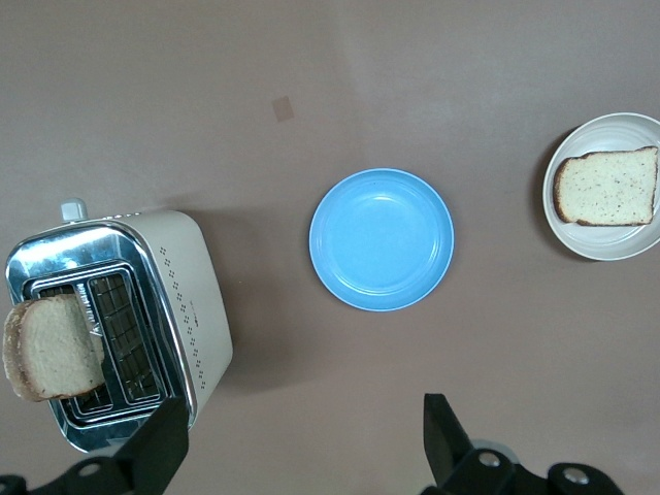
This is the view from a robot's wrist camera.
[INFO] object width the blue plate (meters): 0.199
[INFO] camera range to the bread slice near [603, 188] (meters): 0.541
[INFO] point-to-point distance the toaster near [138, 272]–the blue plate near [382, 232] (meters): 0.315
